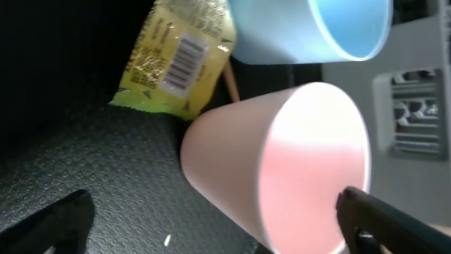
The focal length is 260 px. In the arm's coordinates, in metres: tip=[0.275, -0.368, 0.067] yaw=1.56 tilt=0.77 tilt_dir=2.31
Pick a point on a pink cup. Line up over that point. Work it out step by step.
Pink cup: at (241, 157)
Spot straight below the gripper: (144, 170)
Offset right in the picture ≈ 0.011 m
Offset up in the picture ≈ 0.015 m
Picture right, in the arm's axes = (cos(yaw), sin(yaw)) = (cos(1.56), sin(1.56)) = (0.011, 1.000)
Picture up, in the arm's axes = (-sin(yaw), cos(yaw)) = (-1.000, 0.011)
Move = offset right × picture right + offset up × picture up = 0.011 × (0.011, 1.000) + 0.015 × (-1.000, 0.011) = (-0.015, 0.011) m
New position = tip + move = (0.275, -0.368) + (-0.015, 0.011) = (0.260, -0.357) m
Distance to move = √((-0.015)² + 0.011²) = 0.019 m
Lined up to begin with (within 0.02 m)? 0.019 < 0.02, so yes
